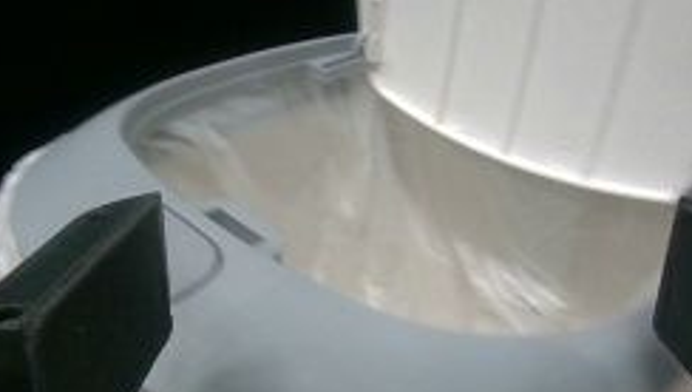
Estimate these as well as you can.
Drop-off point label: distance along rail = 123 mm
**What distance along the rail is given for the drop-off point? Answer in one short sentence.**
The drop-off point is at 123 mm along the rail.

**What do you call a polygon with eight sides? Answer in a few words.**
An octagon

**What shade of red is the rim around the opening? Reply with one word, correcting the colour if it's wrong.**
Grey

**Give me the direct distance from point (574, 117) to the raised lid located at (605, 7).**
around 37 millimetres

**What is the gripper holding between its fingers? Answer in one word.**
Nothing

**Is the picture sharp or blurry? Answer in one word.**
Blurry

